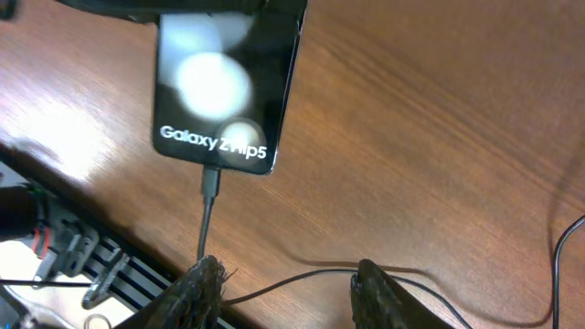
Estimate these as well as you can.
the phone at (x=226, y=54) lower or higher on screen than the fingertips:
higher
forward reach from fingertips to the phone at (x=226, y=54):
3.3 inches
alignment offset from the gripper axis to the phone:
left: 1.3 inches, up: 2.3 inches
